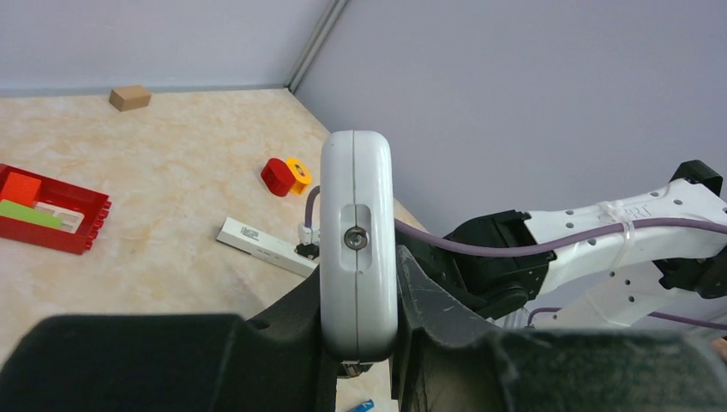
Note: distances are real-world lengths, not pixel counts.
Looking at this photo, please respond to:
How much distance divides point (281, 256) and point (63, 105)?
0.36 meters

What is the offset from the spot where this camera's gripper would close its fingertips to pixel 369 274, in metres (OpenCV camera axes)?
(0.000, -0.004, -0.063)

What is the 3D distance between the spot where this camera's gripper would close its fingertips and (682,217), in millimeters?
336

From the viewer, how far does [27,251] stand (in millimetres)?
364

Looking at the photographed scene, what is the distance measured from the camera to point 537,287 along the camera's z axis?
1.066 feet

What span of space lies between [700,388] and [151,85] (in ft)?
2.51

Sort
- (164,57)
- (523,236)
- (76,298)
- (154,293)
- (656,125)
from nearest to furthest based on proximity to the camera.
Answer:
1. (523,236)
2. (76,298)
3. (154,293)
4. (164,57)
5. (656,125)

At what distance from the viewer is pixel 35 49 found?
1.544 feet

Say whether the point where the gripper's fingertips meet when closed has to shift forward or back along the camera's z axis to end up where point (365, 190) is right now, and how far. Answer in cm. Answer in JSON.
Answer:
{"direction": "back", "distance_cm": 6.0}

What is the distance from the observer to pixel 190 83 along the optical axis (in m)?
0.70

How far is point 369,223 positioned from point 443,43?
0.80m

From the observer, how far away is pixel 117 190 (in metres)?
0.47

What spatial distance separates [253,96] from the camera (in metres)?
0.81

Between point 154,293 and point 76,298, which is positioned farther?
point 154,293

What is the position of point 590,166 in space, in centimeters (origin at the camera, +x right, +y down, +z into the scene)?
(43.8, -7.9, 73.0)

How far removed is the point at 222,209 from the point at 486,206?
57.1 centimetres

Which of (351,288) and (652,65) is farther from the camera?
(652,65)

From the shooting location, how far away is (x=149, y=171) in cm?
51.5

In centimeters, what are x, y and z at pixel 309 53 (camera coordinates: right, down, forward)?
(-14.9, -38.1, 92.4)

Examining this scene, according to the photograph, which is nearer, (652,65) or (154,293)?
(154,293)

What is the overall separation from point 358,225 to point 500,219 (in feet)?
0.93

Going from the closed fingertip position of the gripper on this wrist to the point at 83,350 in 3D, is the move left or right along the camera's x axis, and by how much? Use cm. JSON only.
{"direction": "left", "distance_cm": 2.5}

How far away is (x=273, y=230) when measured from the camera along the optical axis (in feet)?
1.90

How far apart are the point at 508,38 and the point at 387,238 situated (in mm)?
778

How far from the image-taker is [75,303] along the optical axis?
35.9cm

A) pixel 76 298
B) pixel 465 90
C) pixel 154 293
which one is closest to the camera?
pixel 76 298

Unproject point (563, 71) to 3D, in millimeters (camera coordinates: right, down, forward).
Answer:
(373, -258, 707)
